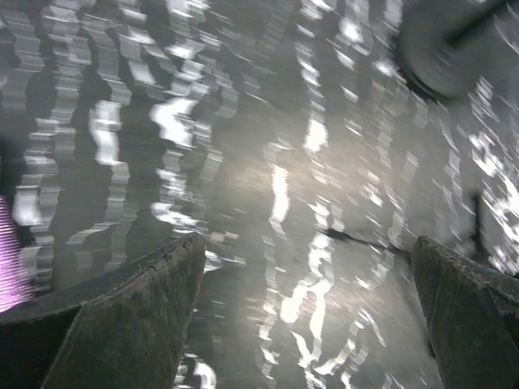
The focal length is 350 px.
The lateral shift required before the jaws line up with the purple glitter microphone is 21 cm left.
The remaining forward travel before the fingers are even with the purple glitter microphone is 2 cm.
